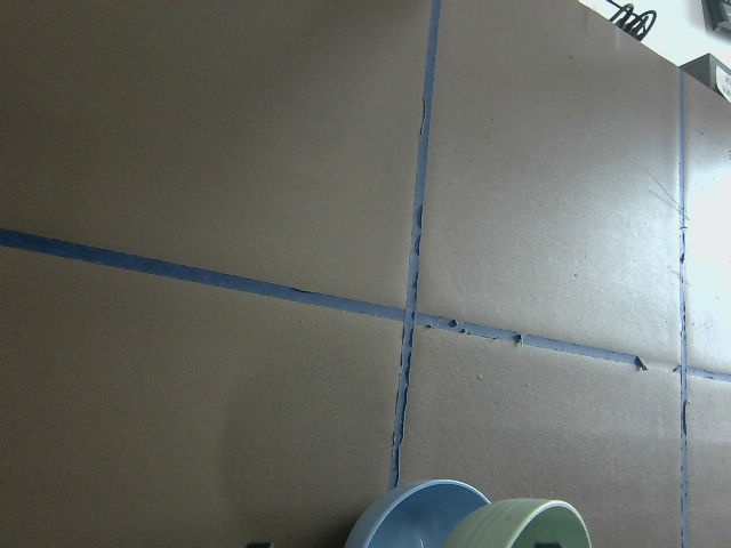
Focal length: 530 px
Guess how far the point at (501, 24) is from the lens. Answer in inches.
21.3
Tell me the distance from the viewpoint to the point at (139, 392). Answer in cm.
32.8
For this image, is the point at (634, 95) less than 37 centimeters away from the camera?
no
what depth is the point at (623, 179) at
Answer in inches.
24.1
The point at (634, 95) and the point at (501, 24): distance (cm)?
22.0
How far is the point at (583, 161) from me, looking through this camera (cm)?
57.9
